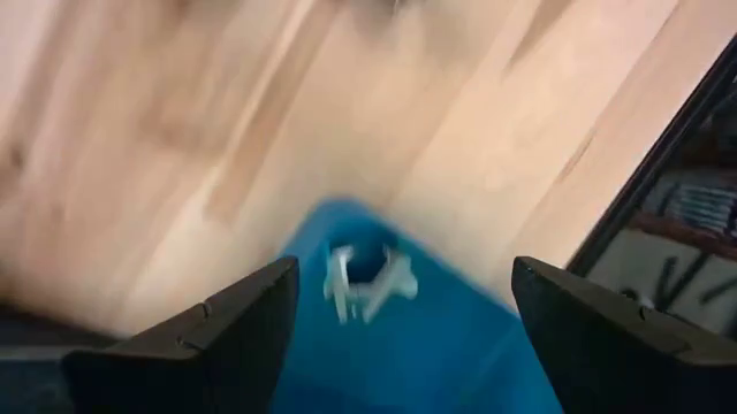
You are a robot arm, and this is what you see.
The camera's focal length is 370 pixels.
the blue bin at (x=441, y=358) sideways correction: Right by 3.9 centimeters.
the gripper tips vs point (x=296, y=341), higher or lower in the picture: Higher.
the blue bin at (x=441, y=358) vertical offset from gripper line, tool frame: Down by 13.2 centimeters.
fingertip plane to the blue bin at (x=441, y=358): 11.5 centimeters.
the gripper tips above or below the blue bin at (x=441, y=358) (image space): Above.
